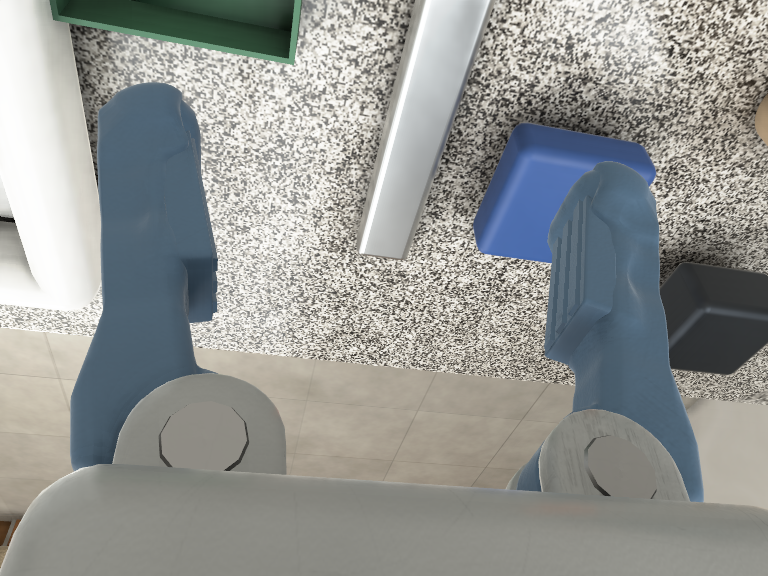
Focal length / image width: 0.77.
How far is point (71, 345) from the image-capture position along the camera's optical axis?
202.1 centimetres

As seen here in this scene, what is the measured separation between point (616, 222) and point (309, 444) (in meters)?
2.60

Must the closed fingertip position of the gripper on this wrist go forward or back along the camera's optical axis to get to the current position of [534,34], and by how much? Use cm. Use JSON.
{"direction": "forward", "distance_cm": 22.4}

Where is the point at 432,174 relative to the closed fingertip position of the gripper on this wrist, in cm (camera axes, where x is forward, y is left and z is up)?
(27.1, -3.1, 5.0)

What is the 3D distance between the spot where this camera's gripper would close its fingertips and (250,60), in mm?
269

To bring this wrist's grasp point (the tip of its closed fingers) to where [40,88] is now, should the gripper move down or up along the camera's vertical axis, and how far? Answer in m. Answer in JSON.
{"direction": "up", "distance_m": 0.077}

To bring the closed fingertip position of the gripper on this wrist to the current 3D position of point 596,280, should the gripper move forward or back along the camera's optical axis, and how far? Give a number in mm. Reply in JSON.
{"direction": "back", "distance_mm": 22}

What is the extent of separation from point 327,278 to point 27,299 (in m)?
0.22

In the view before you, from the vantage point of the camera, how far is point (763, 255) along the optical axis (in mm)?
488

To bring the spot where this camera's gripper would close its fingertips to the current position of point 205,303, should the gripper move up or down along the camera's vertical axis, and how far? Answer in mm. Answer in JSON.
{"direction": "down", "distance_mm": 27}

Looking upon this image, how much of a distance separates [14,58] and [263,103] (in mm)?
135

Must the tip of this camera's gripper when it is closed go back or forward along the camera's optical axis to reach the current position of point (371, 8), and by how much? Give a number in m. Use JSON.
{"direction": "forward", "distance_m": 0.211}

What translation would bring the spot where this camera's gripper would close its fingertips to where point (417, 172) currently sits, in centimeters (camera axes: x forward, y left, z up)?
(26.8, -2.1, 5.1)

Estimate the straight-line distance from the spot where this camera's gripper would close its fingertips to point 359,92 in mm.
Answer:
268

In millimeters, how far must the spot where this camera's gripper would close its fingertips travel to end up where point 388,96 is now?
269

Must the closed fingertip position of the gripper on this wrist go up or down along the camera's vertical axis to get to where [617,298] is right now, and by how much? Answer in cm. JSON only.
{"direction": "down", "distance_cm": 2.6}

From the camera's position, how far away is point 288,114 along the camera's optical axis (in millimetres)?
379

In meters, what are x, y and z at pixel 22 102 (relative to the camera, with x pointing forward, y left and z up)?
(0.300, 0.182, 0.094)

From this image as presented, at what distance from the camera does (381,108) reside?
37.8 cm

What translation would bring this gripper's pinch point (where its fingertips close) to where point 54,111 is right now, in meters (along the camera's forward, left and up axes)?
(0.196, 0.177, 0.070)
